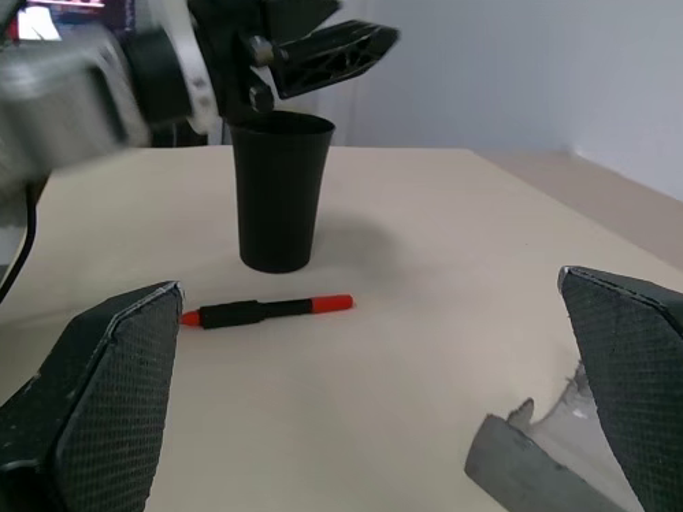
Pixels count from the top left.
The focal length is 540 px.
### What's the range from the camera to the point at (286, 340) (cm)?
Approximately 36.0 centimeters

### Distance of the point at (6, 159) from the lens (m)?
Approximately 0.256 meters

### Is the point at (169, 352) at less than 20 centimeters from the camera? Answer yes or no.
Yes

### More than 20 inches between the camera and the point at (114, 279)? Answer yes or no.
No

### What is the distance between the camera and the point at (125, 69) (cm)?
Approximately 26.6 centimeters

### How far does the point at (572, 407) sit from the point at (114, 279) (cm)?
Approximately 32.6 centimeters

